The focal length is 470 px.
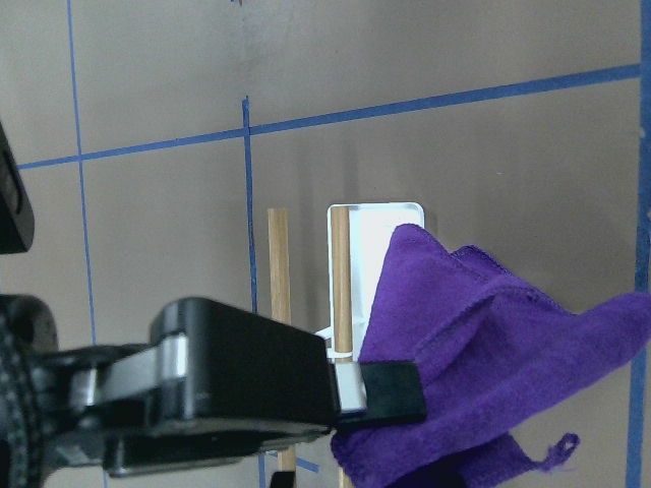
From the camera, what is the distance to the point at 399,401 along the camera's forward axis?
170mm

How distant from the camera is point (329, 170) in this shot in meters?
0.507

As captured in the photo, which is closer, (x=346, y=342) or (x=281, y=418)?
(x=281, y=418)

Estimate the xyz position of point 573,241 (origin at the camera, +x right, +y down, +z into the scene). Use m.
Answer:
(0.196, -0.001, 0.374)

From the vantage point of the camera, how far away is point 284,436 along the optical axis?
15.1 centimetres

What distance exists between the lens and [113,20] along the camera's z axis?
0.713 meters

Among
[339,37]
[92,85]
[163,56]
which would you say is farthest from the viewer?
[92,85]

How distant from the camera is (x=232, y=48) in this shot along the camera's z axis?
1.876 feet

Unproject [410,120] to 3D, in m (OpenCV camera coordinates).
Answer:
(0.079, -0.116, 0.445)

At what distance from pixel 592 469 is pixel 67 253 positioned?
0.872 m

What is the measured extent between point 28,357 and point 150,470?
48mm

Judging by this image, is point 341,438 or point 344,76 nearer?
point 341,438

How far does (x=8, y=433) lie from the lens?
0.124m

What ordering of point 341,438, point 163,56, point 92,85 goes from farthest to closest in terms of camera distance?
point 92,85 → point 163,56 → point 341,438

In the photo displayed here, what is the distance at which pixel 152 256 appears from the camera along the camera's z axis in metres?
0.717

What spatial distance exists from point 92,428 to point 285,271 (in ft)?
0.878

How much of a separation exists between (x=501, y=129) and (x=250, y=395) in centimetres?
35.1

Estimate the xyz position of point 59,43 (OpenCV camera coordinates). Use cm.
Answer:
(-46.5, -34.7, 81.5)

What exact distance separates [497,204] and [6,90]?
1019mm

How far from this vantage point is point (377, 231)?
0.476m

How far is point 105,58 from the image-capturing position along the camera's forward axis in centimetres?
73.6

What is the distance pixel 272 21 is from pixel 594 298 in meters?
0.432

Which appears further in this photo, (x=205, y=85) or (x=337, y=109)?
(x=205, y=85)
